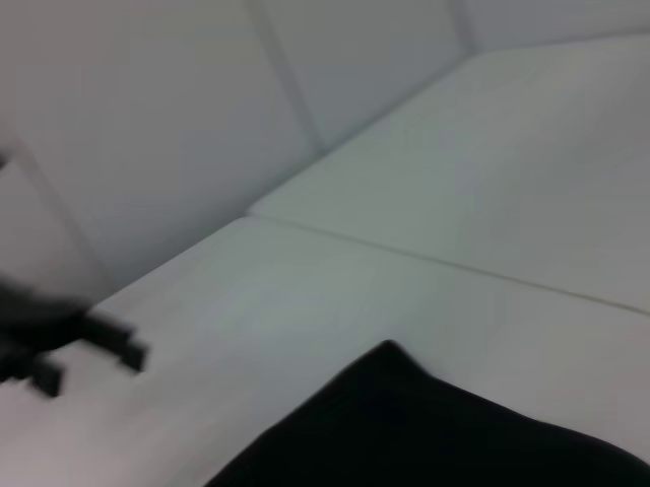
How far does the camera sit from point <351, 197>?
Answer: Around 82.8 cm
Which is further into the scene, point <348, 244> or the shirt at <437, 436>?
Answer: Point <348, 244>
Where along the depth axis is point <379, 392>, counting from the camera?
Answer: Around 45.0 cm
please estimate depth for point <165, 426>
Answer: Around 53.7 cm
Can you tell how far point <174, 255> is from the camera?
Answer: Around 89.8 cm
